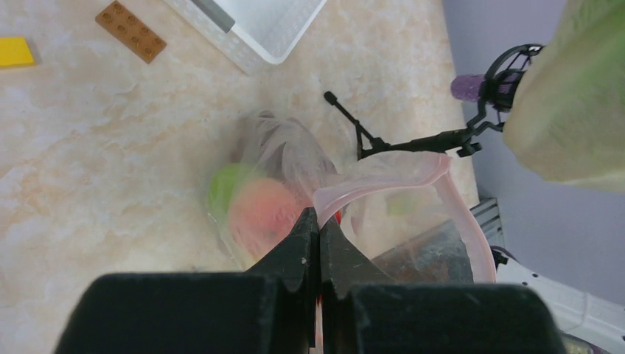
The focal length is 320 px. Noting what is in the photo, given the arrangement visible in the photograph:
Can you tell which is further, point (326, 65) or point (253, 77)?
point (326, 65)

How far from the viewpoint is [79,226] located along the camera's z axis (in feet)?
1.061

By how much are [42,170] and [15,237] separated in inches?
2.59

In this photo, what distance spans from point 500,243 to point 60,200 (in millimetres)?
839

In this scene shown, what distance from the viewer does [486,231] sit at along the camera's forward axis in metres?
0.732

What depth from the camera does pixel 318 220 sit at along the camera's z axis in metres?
0.131

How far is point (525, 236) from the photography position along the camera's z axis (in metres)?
0.727

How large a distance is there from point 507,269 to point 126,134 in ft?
1.735

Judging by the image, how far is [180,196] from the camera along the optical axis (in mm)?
378

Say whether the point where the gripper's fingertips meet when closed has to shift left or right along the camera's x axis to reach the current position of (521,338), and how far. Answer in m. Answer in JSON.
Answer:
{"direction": "right", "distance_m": 0.020}

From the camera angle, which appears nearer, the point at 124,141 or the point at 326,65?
the point at 124,141

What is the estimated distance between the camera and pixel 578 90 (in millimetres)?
128

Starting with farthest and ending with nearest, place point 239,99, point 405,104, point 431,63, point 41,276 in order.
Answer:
point 431,63
point 405,104
point 239,99
point 41,276

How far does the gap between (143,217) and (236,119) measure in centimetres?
16.5

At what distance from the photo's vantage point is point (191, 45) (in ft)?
1.293

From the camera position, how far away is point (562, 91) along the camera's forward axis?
0.133 m

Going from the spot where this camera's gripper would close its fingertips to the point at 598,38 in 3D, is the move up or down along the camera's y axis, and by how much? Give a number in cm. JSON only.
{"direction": "up", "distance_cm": 7.1}

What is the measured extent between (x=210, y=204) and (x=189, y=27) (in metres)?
0.222

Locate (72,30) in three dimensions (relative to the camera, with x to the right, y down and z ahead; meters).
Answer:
(-0.256, -0.153, 0.328)

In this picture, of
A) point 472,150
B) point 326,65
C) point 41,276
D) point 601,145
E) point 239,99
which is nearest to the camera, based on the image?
point 601,145

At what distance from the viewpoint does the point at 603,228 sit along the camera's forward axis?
0.601 meters

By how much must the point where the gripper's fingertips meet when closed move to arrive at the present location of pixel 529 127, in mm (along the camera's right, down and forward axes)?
(103, -44, 4)

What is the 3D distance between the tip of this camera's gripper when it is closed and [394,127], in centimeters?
47.6

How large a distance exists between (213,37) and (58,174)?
0.226 meters

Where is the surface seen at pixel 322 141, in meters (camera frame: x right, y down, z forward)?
(0.007, -0.055, 0.497)

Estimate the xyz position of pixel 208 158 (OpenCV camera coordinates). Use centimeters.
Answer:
(-13.7, -2.4, 39.9)

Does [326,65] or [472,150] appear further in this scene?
[326,65]
